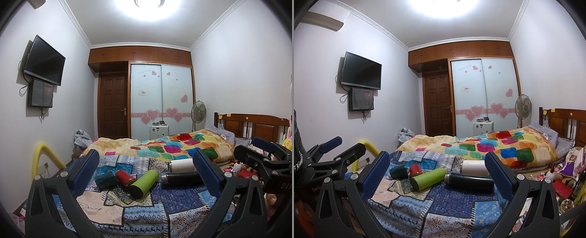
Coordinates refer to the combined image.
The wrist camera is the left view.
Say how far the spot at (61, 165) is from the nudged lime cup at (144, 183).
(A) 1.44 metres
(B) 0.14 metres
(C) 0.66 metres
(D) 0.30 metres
(A)
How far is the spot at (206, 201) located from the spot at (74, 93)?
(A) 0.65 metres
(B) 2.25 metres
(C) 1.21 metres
(B)
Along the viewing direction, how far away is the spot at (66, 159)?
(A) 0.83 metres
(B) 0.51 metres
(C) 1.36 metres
(C)
